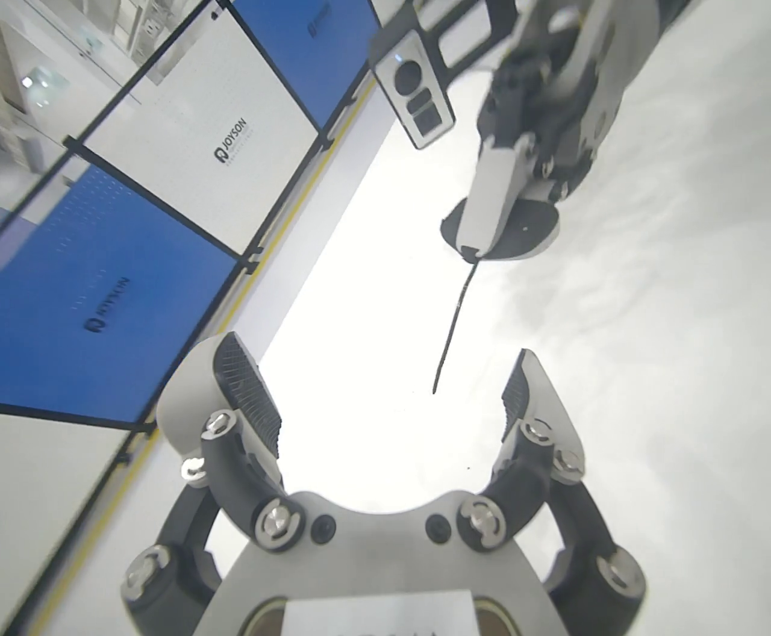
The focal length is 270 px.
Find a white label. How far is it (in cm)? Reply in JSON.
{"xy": [437, 612], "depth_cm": 5.0}
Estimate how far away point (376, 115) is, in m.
2.202
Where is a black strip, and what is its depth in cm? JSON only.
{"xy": [73, 144], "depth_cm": 141.6}
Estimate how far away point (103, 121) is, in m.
1.483
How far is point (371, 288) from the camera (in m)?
0.398
